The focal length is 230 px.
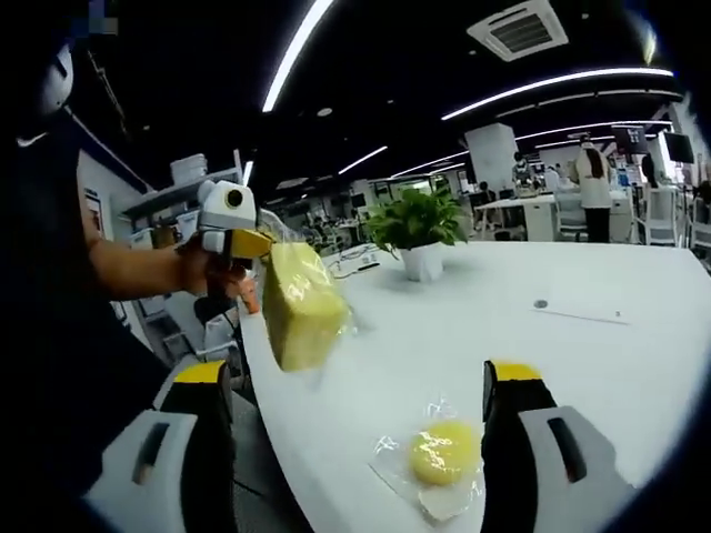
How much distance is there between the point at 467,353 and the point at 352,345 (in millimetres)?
261

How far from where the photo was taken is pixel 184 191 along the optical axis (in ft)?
5.977

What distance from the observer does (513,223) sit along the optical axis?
10.507ft

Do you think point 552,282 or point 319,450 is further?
point 552,282

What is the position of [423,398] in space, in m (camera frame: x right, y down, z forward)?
(0.103, 0.213, 0.309)

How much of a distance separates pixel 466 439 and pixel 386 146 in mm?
5739

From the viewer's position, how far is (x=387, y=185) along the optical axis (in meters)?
5.350

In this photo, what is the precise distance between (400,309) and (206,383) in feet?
2.002

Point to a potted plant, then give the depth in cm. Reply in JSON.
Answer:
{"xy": [418, 227], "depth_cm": 71.8}

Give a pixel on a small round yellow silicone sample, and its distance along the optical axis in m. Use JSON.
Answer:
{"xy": [444, 453], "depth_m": 0.170}

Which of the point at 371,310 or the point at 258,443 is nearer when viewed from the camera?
the point at 258,443

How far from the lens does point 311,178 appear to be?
210.94 inches

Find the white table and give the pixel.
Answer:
(578,355)

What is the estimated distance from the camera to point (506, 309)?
467mm

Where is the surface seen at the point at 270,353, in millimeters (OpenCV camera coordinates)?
(-234, 248, 566)

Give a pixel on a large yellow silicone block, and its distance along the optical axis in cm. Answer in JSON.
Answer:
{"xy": [301, 305], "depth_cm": 12.9}

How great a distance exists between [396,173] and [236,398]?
5.865m

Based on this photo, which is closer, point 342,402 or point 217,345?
point 342,402

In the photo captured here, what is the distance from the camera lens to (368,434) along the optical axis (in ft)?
0.870

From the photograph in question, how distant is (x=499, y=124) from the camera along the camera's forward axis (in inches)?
159.33

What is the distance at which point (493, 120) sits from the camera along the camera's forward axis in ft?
13.369
